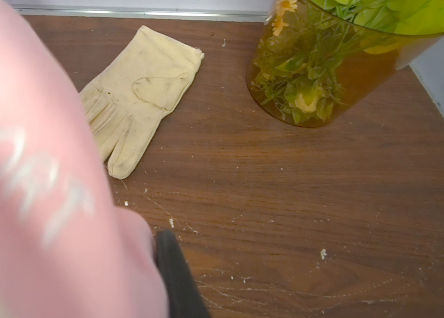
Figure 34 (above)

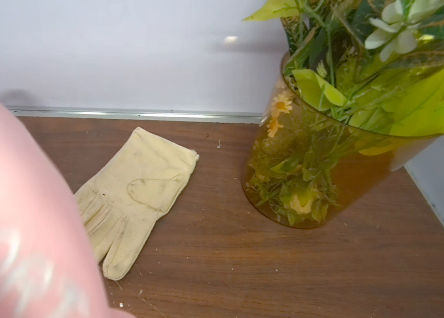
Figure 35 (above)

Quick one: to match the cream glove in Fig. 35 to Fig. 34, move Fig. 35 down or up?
Up
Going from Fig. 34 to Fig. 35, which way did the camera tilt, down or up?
Up
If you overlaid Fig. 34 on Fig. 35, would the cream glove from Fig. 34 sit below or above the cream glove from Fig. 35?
Above
